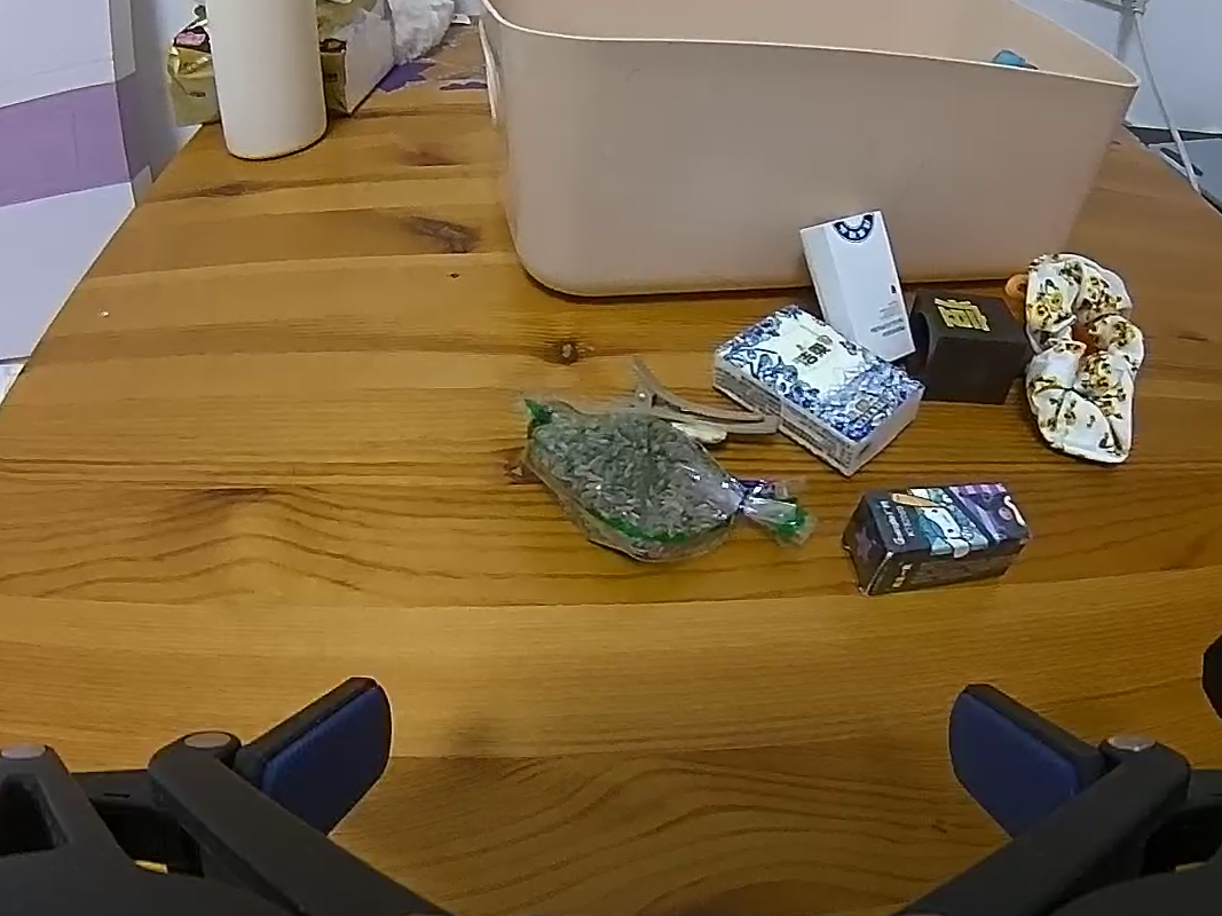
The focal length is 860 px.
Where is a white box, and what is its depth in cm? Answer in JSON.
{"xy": [846, 255], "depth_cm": 31.8}
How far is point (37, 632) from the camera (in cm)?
21.6
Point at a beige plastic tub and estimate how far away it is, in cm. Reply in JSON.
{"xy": [694, 105], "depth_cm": 28.2}
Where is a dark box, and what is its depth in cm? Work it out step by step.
Pixel: (930, 535)
Opposite edges: (930, 488), (942, 583)
Span in pixels = √((942 - 930)² + (583 - 488)²) = 96 px
Actual span ≈ 3.0 cm
Distance = focal length × actual span / span in pixels = 860 × 3.0 / 96 = 26.9 cm
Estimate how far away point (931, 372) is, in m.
0.32
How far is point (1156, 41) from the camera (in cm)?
71.5
